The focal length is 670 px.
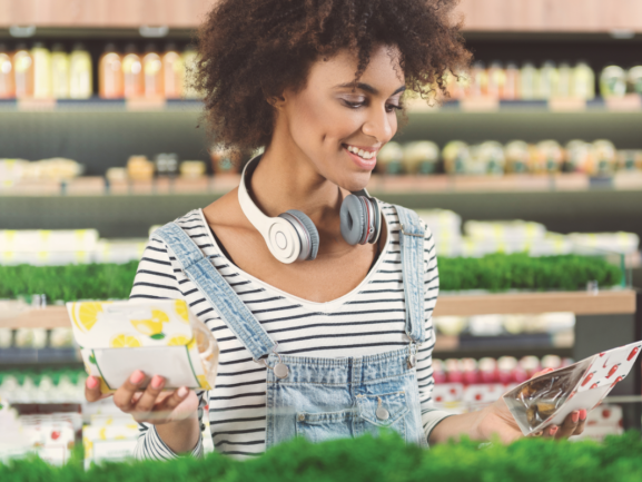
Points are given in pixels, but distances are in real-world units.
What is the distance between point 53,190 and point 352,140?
2.30 m

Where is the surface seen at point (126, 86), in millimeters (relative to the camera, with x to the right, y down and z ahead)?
(-889, -706, 3062)

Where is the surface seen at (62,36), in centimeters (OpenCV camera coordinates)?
(-125, -99, 324)

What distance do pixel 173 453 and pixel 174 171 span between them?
2385 mm

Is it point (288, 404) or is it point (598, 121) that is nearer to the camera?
point (288, 404)

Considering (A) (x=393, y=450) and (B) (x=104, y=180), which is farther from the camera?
(B) (x=104, y=180)

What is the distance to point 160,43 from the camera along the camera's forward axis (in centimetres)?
338

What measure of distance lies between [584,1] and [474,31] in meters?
0.55

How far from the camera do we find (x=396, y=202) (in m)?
3.58

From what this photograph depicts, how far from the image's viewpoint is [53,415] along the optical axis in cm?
86

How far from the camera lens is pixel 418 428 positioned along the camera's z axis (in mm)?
1016

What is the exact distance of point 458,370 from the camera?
123 inches

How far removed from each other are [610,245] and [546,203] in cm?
50

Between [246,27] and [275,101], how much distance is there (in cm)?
14

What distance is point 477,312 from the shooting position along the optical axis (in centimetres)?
201

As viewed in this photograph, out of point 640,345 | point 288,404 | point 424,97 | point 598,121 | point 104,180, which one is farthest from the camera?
point 598,121

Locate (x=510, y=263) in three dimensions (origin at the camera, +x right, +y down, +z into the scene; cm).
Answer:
(59, 7, 207)

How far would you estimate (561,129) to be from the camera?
3770 millimetres

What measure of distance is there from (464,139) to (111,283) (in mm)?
2453

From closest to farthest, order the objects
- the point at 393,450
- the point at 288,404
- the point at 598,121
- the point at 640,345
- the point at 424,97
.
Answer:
the point at 393,450, the point at 640,345, the point at 288,404, the point at 424,97, the point at 598,121

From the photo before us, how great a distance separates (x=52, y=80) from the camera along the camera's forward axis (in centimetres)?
308

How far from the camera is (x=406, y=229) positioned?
119 cm

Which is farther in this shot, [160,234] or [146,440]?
[160,234]
